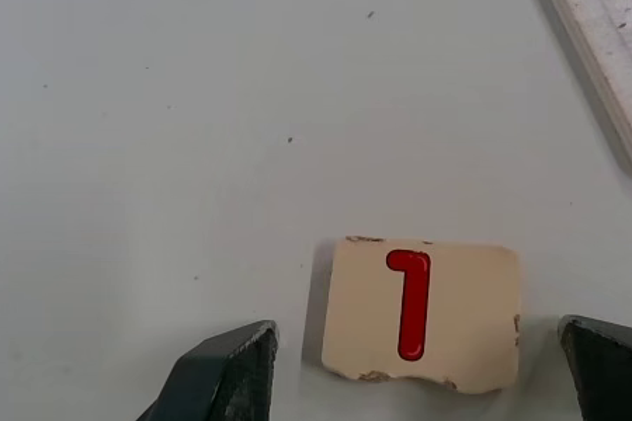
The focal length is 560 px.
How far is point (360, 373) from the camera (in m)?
0.101
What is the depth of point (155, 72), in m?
0.124
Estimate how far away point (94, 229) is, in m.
0.113
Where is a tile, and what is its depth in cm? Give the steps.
Location: (422, 309)
Edges: (328, 308), (518, 322)
Apparent size = sqrt((518 - 328)**2 + (322 - 308)**2) = 191 px
Real size ~ 3.5 cm
Distance from the camera = focal length * real size / apparent size = 560 * 3.5 / 191 = 10.3 cm
